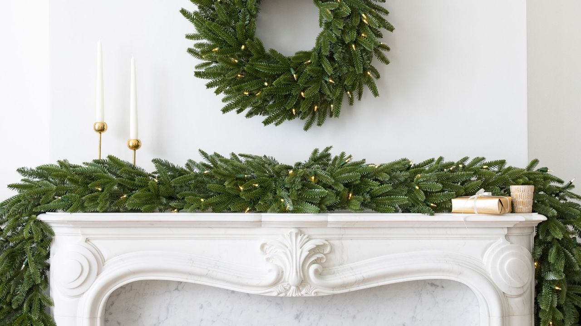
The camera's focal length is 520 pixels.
Test: the carved acanthus leaf motif width greater than 0.44 feet?
(A) Yes
(B) No
A
The fireplace opening at <290, 308> — depth?
(A) 1.9 feet
(B) 2.7 feet
(C) 3.9 feet
(D) 5.4 feet
D
is the white taper candle at <133, 105> thinner than 0.17 feet across
(A) No
(B) Yes
B
How far apart, point to point, are the fireplace opening at <290, 308> and the carved acanthus leaf motif at <295, 260>?
(A) 0.5 feet
(B) 0.7 feet
(C) 0.4 feet
(D) 0.3 feet
B
